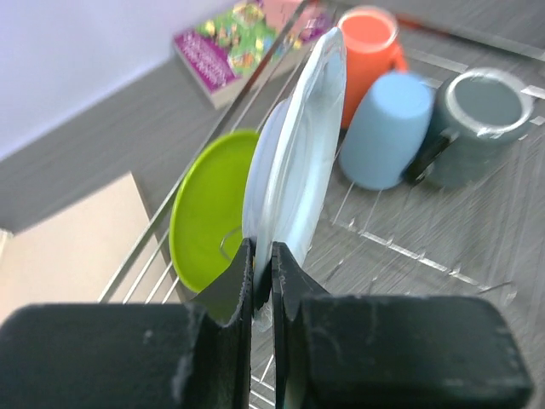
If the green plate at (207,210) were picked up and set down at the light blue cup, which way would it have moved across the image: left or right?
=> Right
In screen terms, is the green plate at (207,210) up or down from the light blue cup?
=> Down
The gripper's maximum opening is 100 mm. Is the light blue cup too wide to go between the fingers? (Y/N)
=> N
